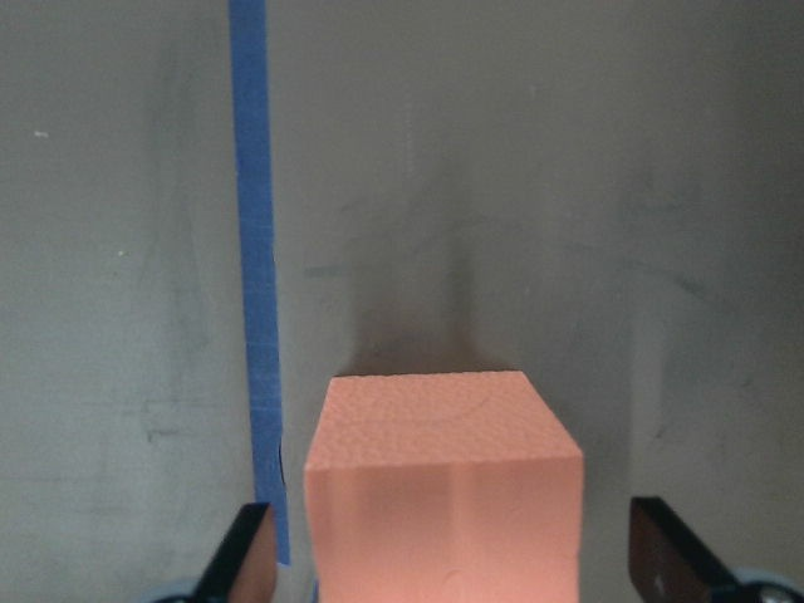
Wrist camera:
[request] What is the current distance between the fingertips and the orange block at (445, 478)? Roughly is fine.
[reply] 4 centimetres.
